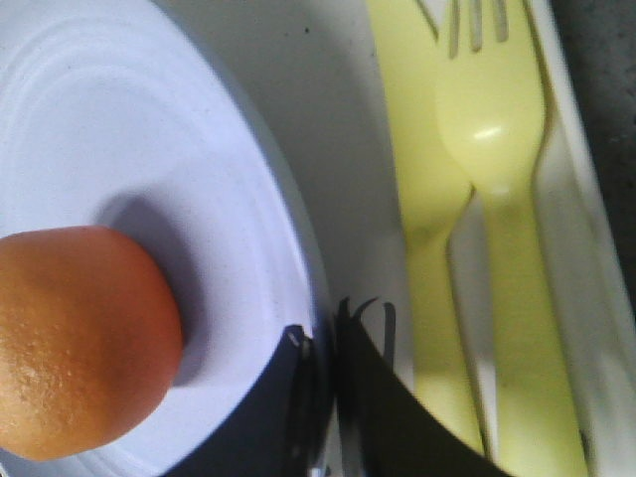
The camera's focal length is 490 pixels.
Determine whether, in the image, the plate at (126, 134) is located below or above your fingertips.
above
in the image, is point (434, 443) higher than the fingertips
no
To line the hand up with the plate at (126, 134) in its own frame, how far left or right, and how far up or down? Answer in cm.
left 6.9 cm, up 4.1 cm
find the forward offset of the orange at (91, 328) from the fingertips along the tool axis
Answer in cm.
1.6 cm
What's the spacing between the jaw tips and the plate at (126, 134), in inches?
4.3 in
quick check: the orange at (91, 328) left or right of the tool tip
left
